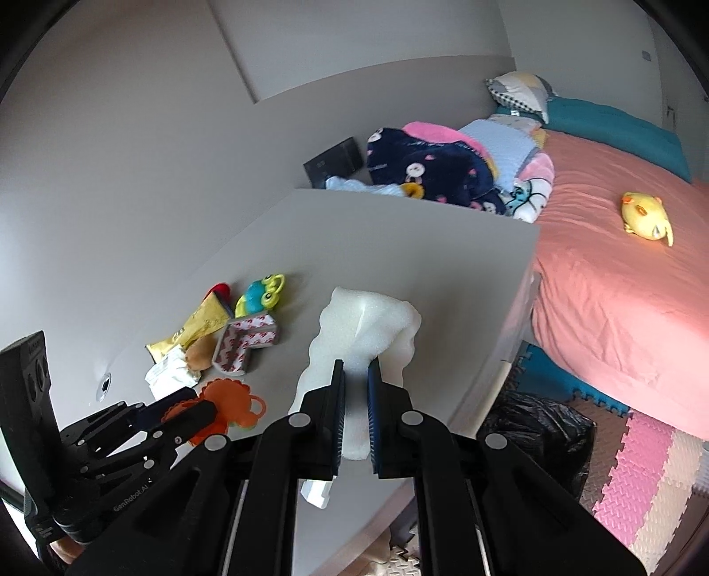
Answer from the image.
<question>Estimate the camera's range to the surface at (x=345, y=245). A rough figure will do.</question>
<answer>35 centimetres</answer>
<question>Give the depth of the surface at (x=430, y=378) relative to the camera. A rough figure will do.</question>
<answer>20 centimetres</answer>
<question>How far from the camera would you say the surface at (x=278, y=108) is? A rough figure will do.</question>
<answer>45 centimetres</answer>
